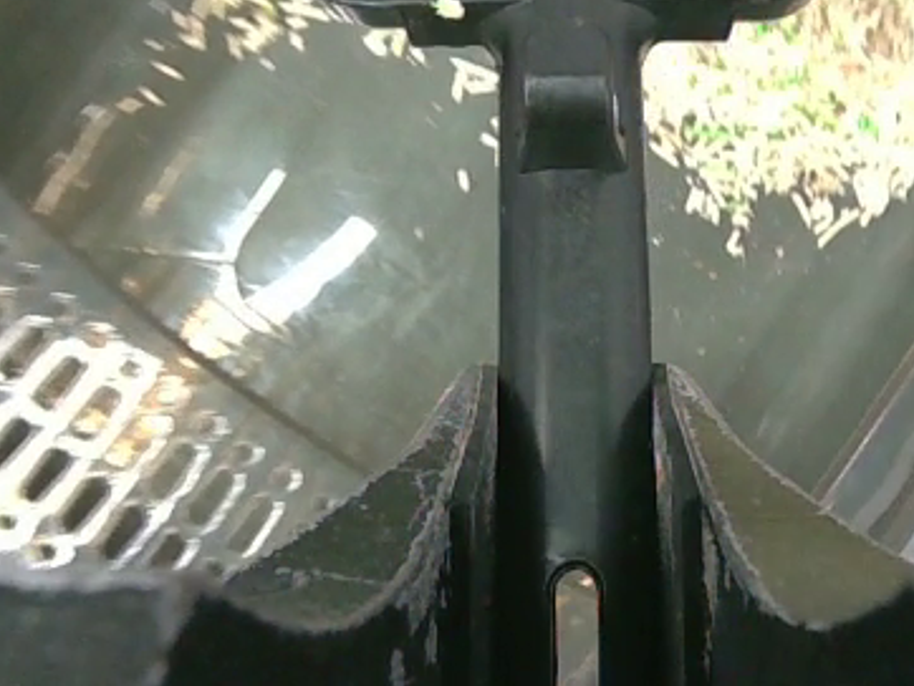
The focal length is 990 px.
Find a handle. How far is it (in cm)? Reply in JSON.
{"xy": [576, 480], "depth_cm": 12.8}
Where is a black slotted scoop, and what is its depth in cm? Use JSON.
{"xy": [571, 39], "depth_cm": 15.0}
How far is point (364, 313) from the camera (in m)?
0.28
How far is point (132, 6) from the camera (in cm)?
28.8
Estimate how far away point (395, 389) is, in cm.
28.1
